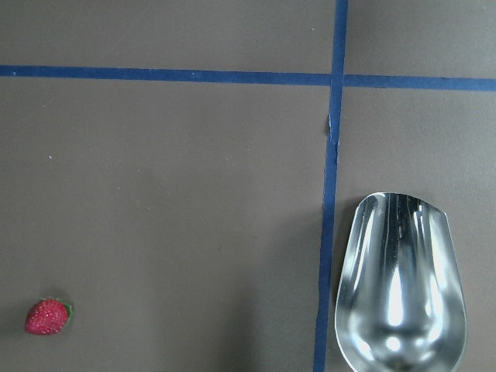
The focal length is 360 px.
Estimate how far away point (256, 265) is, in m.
0.32
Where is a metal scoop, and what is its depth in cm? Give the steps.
Position in the image: (399, 284)
Endpoints: (339, 282), (460, 282)
Apparent size = 460 - 339 = 121 px
Real size ≈ 9.5 cm
Distance from the camera = focal length * real size / apparent size = 360 * 9.5 / 121 = 28.3 cm
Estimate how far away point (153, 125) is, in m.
0.32
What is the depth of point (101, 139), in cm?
32.0
